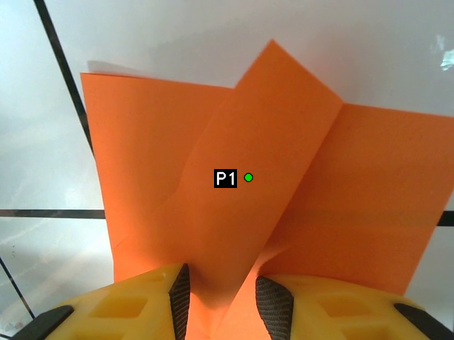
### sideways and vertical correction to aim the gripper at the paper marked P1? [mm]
The in-plane displacement between the gripper axis and the paper marked P1 amounts to 4 millimeters to the right and 39 millimeters up.

